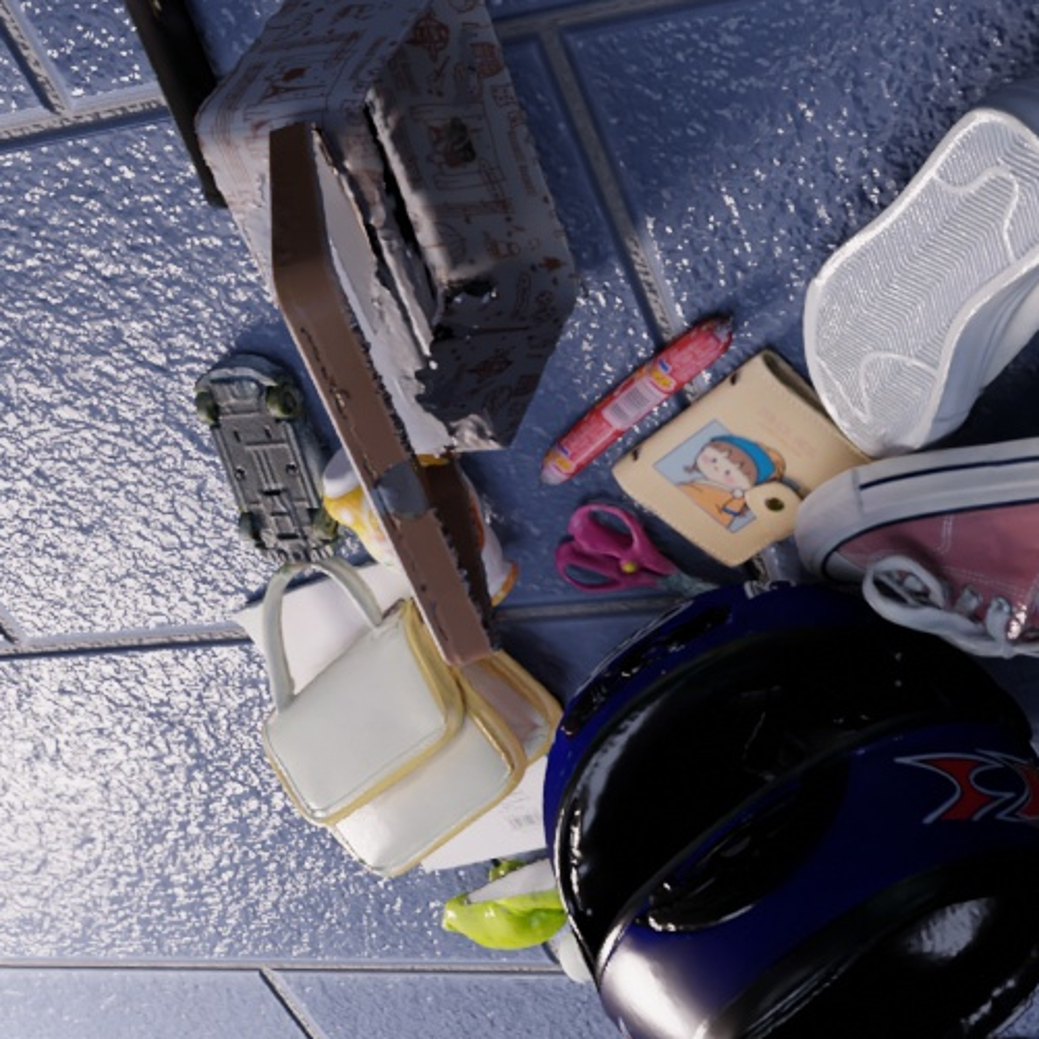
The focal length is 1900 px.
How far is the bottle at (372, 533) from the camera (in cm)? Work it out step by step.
Edges: (324, 507), (514, 564)
Physical size ≈ 10.2 cm
Size in the image = √((514 − 324)² + (564 − 507)²) = 198 px
Distance = focal length × physical size / size in the image = 1900 × 10.2 / 198 = 97.9 cm
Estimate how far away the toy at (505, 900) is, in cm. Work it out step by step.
Edges: (442, 910), (564, 910)
Physical size ≈ 7.9 cm
Size in the image = 564 − 442 = 122 px
Distance = focal length × physical size / size in the image = 1900 × 7.9 / 122 = 123.0 cm
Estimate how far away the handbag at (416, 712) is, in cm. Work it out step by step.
Edges: (366, 571), (368, 868)
Physical size ≈ 16.7 cm
Size in the image = √((368 − 366)² + (868 − 571)²) = 297 px
Distance = focal length × physical size / size in the image = 1900 × 16.7 / 297 = 106.8 cm
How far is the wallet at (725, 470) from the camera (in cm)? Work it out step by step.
Edges: (643, 509), (804, 380)
Physical size ≈ 10.1 cm
Size in the image = √((804 − 643)² + (509 − 380)²) = 206 px
Distance = focal length × physical size / size in the image = 1900 × 10.1 / 206 = 93.2 cm
